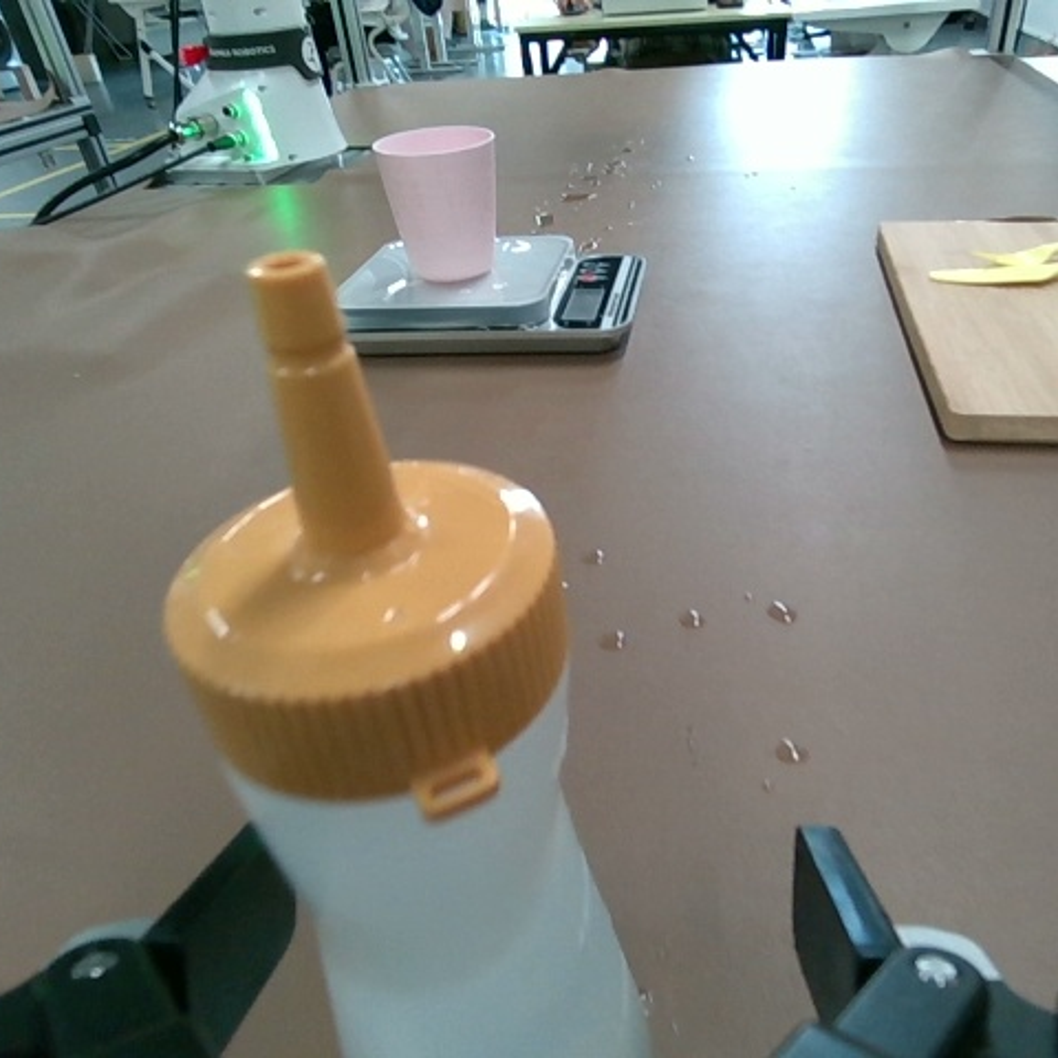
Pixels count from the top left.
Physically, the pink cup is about 10.1 centimetres in length.
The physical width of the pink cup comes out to 6.4 centimetres.
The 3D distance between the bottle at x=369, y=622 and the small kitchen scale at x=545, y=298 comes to 47.6 centimetres.
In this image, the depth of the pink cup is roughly 50.7 centimetres.
